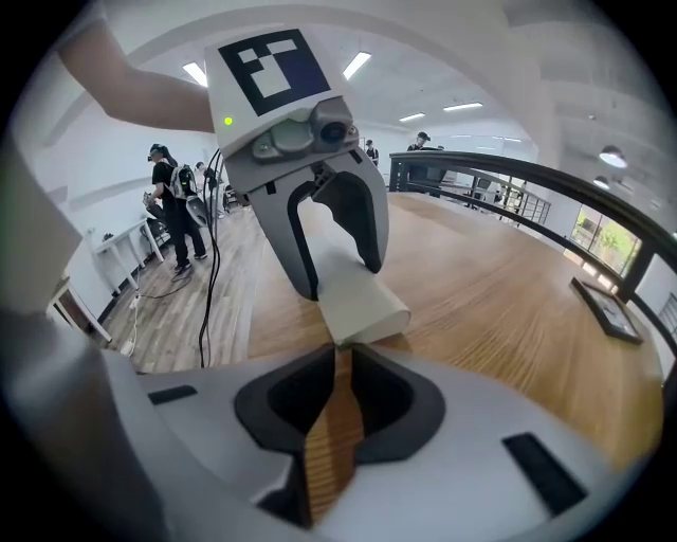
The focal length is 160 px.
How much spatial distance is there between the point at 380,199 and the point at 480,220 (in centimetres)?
56.5

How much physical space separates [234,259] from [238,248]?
0.354 metres

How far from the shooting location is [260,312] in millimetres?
150

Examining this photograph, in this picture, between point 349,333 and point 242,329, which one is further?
point 242,329

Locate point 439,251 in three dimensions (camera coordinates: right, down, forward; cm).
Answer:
(17.0, -2.5, 25.7)

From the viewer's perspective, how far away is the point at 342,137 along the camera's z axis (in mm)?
91

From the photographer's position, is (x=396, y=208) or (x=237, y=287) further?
(x=237, y=287)

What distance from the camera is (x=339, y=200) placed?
15.9cm

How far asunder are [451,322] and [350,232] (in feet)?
0.452

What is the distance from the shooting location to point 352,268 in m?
0.150

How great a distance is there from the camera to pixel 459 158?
655 millimetres

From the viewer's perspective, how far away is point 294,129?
3.17 inches

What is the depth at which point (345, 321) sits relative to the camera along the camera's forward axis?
10.9 cm

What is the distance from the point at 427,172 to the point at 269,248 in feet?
7.533

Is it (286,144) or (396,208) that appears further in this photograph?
(396,208)

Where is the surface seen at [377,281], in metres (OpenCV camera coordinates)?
(0.029, 0.013, 0.135)

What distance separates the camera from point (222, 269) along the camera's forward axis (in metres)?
1.573

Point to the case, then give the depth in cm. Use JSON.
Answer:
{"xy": [355, 290], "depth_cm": 12.8}
